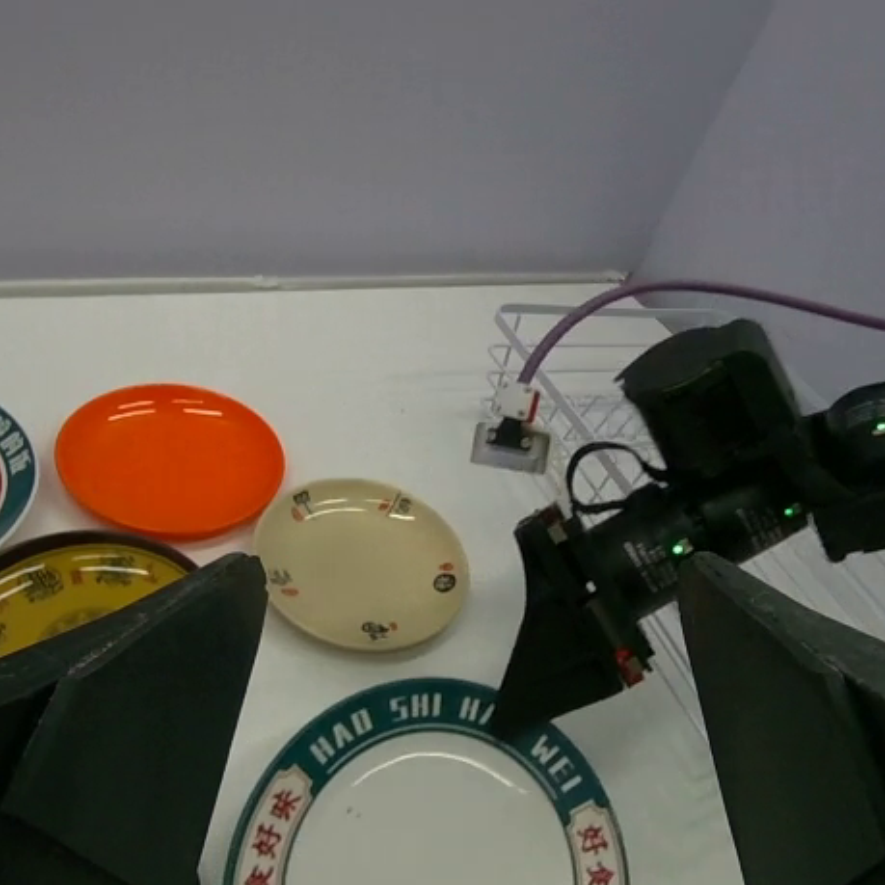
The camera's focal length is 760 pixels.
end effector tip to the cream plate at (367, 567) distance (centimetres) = 39.8
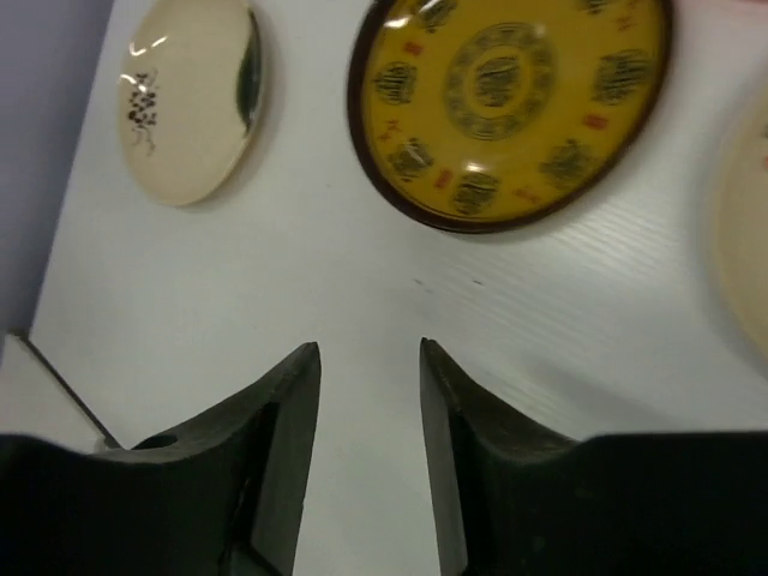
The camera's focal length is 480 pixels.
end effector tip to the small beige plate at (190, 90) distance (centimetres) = 27.8
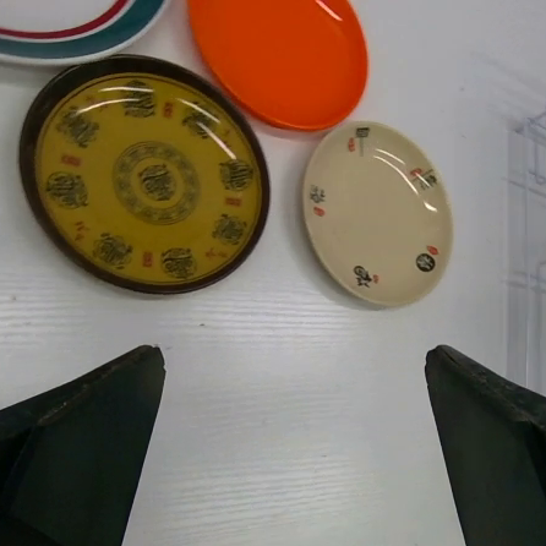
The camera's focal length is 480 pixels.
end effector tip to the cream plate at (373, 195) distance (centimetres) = 27.4
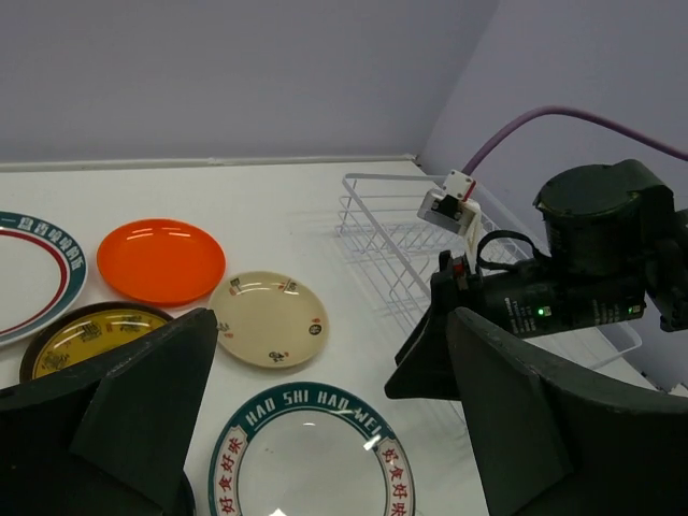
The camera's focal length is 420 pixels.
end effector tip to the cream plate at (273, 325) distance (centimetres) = 39.5
